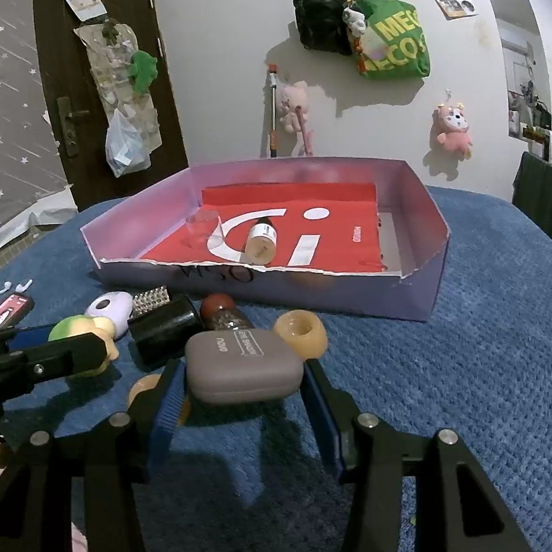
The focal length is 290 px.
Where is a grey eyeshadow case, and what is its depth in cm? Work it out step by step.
Pixel: (232, 366)
Endpoints: (186, 368), (302, 363)
Size in pixels = √((302 − 186)² + (368 − 363)²) = 116 px
Actual size ≈ 4.5 cm
Depth = focal length × actual size ÷ size in pixels = 290 × 4.5 ÷ 116 = 11.2 cm
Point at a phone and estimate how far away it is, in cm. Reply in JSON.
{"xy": [15, 305], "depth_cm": 28.1}
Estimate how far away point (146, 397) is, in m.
0.09
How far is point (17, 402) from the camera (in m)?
0.17
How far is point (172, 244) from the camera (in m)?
0.34
